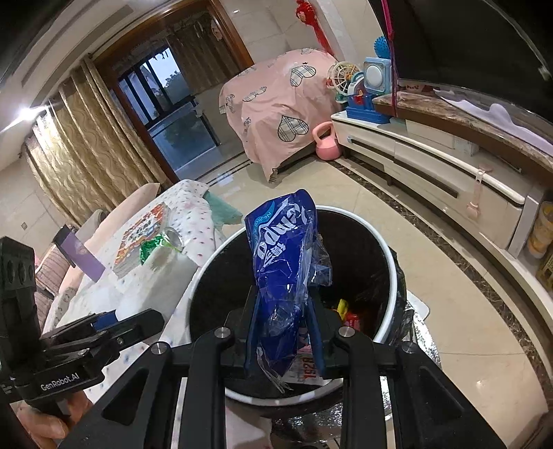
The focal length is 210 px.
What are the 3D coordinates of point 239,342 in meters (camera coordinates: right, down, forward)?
(-0.016, 0.040, 0.073)

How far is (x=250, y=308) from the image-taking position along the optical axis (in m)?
0.094

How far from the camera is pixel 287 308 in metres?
0.099

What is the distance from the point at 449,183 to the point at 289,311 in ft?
2.473

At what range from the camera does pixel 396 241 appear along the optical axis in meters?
0.746

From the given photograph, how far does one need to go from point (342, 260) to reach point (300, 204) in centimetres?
13.1

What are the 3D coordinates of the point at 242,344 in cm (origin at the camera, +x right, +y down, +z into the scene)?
(-1.4, 4.1, 7.2)

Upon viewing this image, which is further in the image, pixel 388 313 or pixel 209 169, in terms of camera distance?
pixel 209 169

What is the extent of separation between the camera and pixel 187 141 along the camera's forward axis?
319.7cm

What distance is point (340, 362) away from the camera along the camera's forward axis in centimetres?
6.5

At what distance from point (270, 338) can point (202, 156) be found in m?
3.736

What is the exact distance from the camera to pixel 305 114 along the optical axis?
121.0 cm

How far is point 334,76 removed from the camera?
0.986 m

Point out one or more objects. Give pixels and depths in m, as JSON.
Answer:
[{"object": "crumpled blue plastic wrapper", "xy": [287, 263], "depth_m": 0.111}, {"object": "white TV cabinet", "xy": [432, 162], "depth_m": 0.581}, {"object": "pink kettlebell", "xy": [327, 142], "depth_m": 1.306}]

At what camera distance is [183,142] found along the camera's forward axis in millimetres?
3184

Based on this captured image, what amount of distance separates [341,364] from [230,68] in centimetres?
378.6

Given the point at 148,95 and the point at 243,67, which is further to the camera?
the point at 148,95

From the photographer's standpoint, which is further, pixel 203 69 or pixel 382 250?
pixel 203 69
